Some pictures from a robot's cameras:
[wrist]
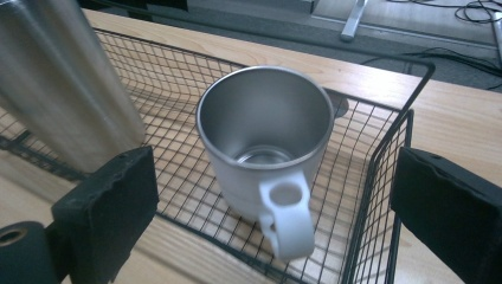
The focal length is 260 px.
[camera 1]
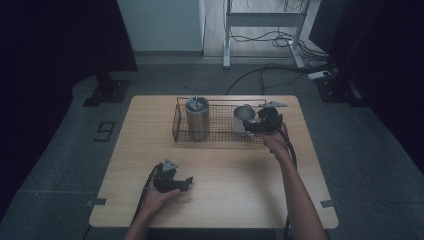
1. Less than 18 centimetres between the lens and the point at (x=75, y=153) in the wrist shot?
Nope
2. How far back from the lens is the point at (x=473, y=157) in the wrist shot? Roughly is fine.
Approx. 25 centimetres
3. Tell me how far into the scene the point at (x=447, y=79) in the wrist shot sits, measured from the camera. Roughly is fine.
Approx. 123 centimetres
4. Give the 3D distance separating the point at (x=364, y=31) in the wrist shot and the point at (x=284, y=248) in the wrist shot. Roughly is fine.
Approx. 167 centimetres
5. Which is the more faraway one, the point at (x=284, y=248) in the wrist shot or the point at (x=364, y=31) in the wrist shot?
The point at (x=364, y=31) in the wrist shot
